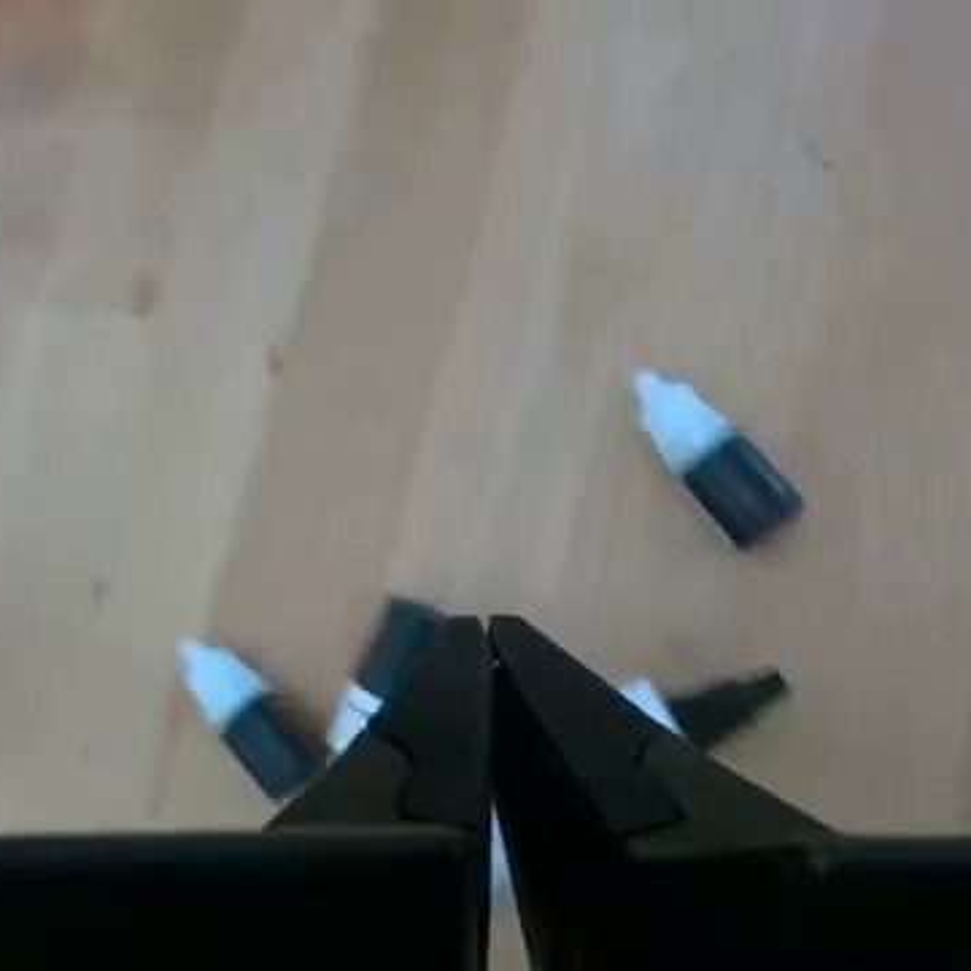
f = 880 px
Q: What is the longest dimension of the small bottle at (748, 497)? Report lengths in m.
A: 0.049
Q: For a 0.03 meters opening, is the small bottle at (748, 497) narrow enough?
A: Yes
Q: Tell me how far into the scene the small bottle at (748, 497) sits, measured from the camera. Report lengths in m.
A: 0.194
